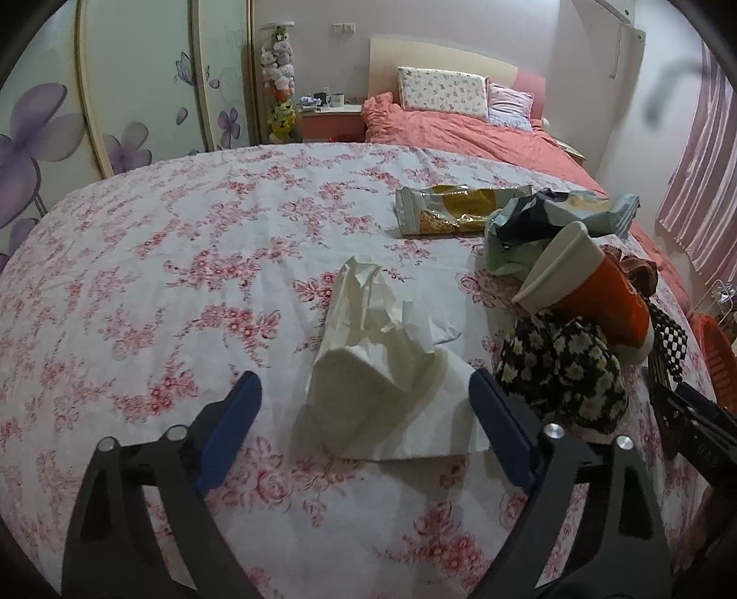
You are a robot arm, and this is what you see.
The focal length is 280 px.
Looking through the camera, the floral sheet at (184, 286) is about 17.2 centimeters away.
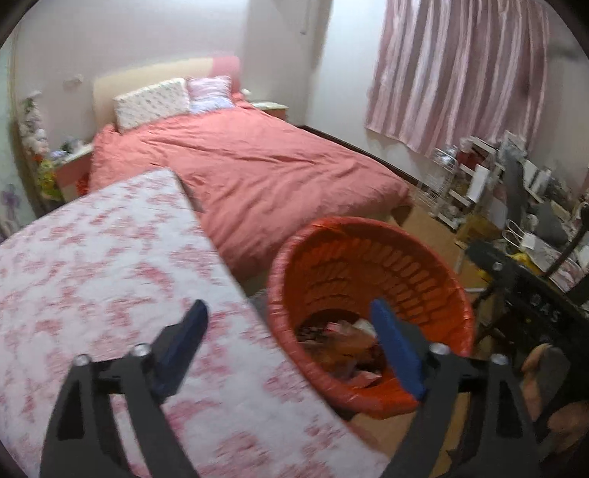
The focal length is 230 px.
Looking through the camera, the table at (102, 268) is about 20.8 centimeters away.
